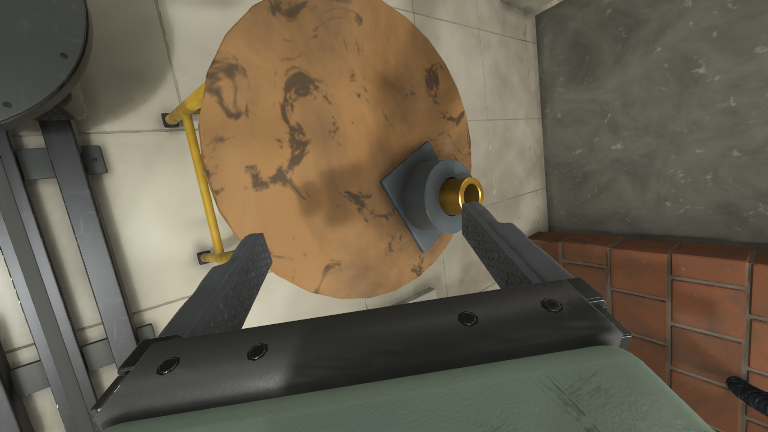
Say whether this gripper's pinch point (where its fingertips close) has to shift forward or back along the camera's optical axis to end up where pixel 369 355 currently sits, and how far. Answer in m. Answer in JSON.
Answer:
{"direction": "back", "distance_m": 0.101}

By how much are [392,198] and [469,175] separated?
0.314 ft

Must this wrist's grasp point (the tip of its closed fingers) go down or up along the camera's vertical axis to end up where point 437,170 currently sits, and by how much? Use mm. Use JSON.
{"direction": "up", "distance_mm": 58}

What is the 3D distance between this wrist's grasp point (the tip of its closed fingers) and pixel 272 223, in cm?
12.9

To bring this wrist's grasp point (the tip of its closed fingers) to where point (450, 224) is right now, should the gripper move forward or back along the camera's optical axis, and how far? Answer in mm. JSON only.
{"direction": "forward", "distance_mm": 156}

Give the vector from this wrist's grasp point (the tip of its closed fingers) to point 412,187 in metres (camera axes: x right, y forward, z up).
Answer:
(0.042, 0.150, 0.041)

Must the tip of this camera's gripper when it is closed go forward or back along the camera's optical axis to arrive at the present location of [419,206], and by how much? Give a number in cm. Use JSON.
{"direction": "forward", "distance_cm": 14.2}

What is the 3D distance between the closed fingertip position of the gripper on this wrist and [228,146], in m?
0.152

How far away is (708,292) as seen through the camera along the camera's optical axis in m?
1.059

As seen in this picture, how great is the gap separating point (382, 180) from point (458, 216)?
9.6cm

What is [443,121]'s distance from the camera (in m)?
0.375

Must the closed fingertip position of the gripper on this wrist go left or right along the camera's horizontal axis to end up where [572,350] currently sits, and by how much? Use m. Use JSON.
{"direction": "right", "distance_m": 0.049}

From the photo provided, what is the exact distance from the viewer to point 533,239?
1.570 metres

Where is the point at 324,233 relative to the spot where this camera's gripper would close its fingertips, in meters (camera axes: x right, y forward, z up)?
(-0.049, 0.122, -0.008)

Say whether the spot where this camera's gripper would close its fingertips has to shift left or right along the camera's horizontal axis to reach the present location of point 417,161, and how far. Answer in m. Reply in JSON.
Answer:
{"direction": "right", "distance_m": 0.050}

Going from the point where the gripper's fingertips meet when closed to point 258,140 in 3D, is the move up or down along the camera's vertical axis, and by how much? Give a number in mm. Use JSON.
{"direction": "up", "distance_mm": 75}

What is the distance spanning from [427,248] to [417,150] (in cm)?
12.0

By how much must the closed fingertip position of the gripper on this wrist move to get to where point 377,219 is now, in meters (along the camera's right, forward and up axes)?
(0.003, 0.158, 0.006)

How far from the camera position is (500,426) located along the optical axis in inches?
1.84

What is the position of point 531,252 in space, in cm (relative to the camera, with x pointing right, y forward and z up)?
(5.7, 11.0, -1.4)
